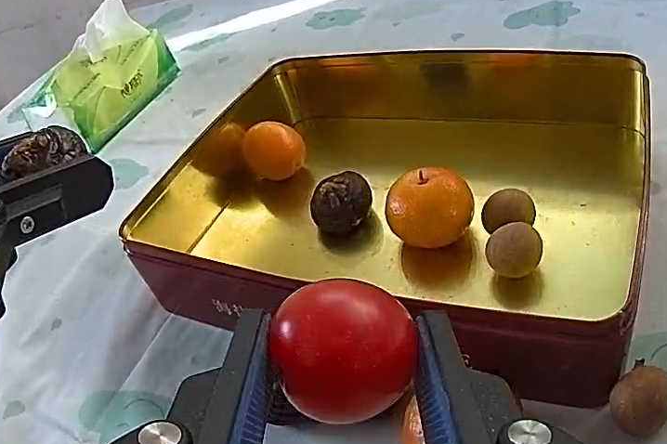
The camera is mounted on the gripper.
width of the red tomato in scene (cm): 2.9
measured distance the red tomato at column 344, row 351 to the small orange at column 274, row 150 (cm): 24.2
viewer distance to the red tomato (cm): 10.4
